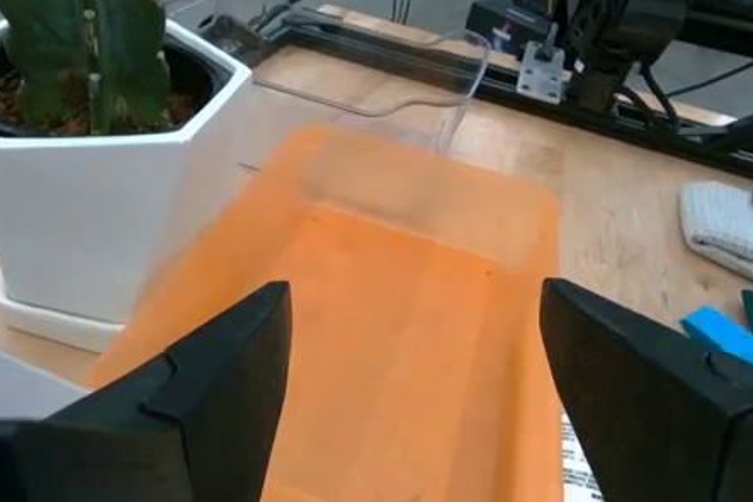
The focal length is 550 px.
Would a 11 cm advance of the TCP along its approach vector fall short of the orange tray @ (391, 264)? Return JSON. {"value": true}
